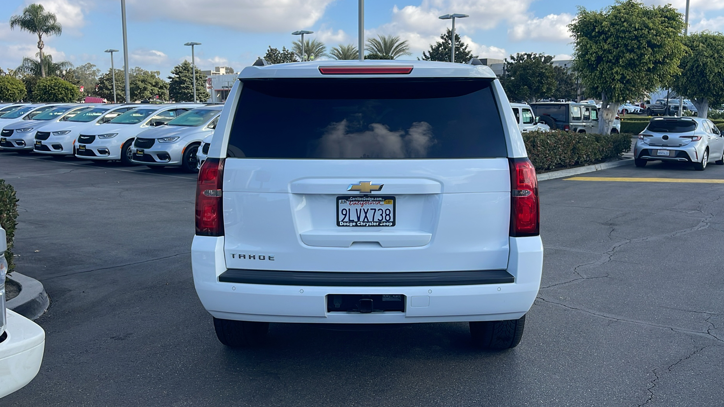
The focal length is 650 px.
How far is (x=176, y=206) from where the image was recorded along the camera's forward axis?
36.6 feet

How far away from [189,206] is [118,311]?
5703 millimetres

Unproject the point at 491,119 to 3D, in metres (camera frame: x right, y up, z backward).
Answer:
(0.77, 0.50, -3.89)

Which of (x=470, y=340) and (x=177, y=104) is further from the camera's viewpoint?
(x=177, y=104)

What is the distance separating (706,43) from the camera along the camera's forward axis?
28.2 metres

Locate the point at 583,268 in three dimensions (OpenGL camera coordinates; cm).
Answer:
(240, -71, -708)

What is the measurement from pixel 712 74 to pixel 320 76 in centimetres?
2850

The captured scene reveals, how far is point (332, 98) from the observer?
387cm

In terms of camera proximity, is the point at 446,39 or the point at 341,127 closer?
the point at 341,127

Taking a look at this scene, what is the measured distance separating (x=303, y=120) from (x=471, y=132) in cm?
99

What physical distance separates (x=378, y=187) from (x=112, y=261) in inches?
184

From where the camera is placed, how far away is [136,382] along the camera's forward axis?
162 inches

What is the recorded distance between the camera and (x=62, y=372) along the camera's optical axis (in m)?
4.28

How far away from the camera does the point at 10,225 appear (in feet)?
18.9

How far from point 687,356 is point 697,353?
0.36 ft

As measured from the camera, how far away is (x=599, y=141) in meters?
18.6

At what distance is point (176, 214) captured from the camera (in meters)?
10.4

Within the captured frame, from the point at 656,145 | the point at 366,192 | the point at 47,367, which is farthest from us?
the point at 656,145

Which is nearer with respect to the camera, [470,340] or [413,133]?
[413,133]

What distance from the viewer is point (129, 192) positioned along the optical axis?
12.9 meters

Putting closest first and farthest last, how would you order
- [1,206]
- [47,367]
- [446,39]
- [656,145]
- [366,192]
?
[366,192]
[47,367]
[1,206]
[656,145]
[446,39]

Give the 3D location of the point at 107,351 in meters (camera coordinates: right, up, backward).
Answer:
(-1.81, -1.06, -4.67)

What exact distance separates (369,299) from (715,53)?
29285mm
